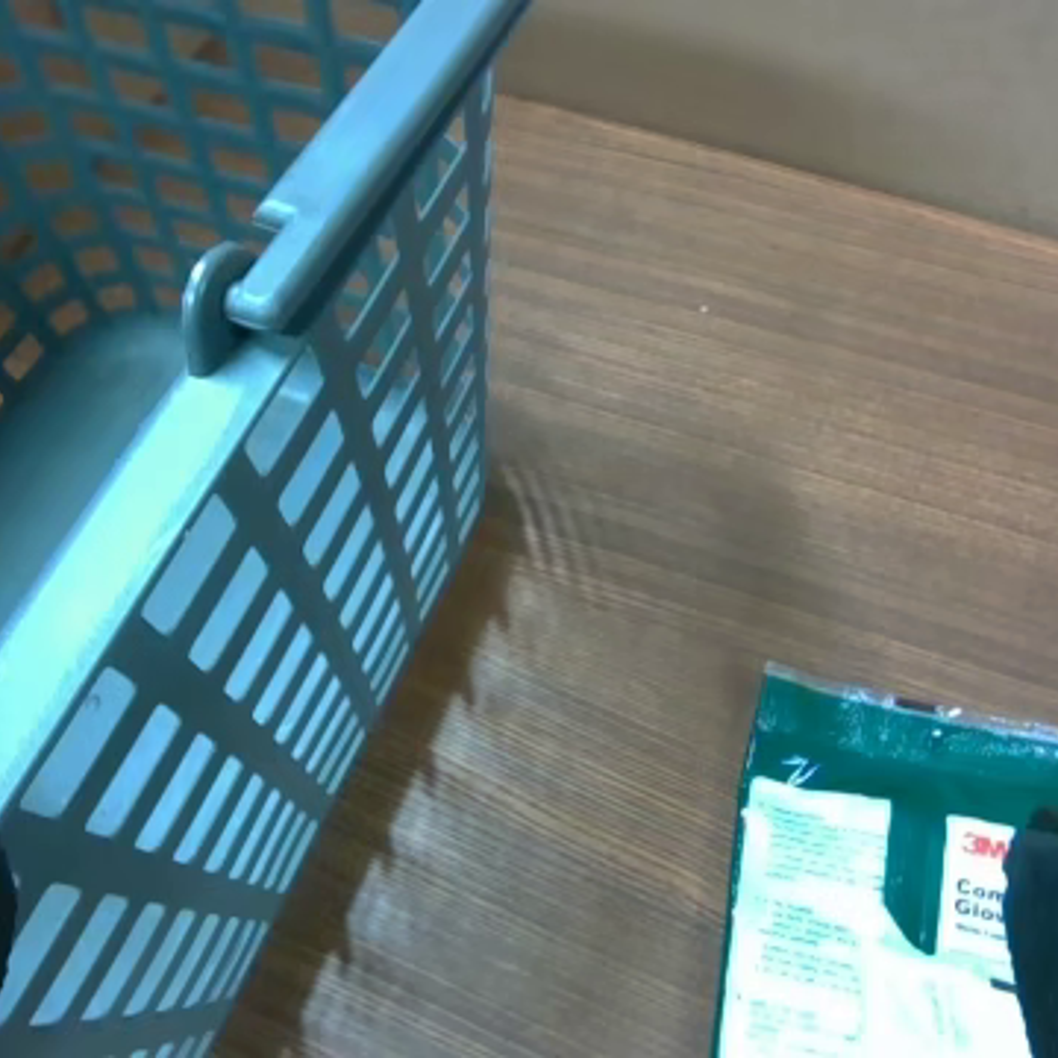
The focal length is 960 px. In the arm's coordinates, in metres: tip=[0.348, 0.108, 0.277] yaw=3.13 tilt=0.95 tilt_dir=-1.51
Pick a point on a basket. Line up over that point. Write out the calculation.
Basket: at (27, 298)
Going straight down, the gripper lands at: (582, 995)
Offset right in the picture: about -0.245 m
Offset up in the picture: about 0.284 m
Picture right, in the arm's axes = (cos(yaw), sin(yaw)) = (cos(3.13), sin(3.13)) = (-1.000, 0.012)
Picture up, in the arm's axes = (-sin(yaw), cos(yaw)) = (-0.012, -1.000)
Move = offset right * picture right + offset up * picture up = -0.245 * (-1.000, 0.012) + 0.284 * (-0.012, -1.000) = (0.242, -0.287) m
Goal = tip + move = (0.348, 0.108) + (0.242, -0.287) = (0.590, -0.179) m
Distance to move = sqrt(0.242^2 + (-0.287)^2) = 0.375 m
Lined up already (within 0.02 m)? 0.375 >= 0.02, so no
